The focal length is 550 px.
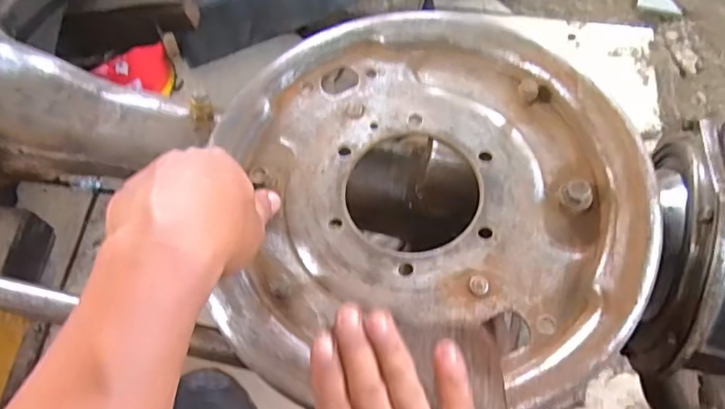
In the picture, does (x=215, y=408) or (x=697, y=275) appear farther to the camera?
(x=215, y=408)

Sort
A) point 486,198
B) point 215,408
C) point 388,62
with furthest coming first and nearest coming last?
point 215,408, point 388,62, point 486,198

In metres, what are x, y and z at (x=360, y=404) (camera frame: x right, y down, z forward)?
(-0.001, 0.107, 0.299)

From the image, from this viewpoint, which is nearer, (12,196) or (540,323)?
(540,323)

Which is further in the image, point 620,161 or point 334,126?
point 334,126

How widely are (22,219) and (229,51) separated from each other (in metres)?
0.35

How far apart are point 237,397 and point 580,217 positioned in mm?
432

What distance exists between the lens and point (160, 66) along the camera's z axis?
765 millimetres

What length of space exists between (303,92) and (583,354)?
0.865 ft

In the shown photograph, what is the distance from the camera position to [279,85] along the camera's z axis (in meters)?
0.42

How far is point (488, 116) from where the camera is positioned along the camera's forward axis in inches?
15.91

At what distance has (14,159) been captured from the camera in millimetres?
447

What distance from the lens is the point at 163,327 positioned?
228mm

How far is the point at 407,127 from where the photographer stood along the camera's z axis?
40.5 cm

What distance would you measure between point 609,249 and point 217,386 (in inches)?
17.81

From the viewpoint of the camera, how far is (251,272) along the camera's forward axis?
1.186 ft

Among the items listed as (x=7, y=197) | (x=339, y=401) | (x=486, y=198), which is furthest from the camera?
(x=7, y=197)

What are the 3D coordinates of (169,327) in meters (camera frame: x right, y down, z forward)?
(-0.082, 0.052, 0.231)

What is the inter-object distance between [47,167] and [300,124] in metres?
0.22

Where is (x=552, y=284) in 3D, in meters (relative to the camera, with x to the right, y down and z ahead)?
(0.116, 0.049, 0.346)

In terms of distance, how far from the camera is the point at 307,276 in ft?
1.21

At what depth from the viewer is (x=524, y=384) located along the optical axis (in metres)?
0.31

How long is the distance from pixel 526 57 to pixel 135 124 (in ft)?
0.99
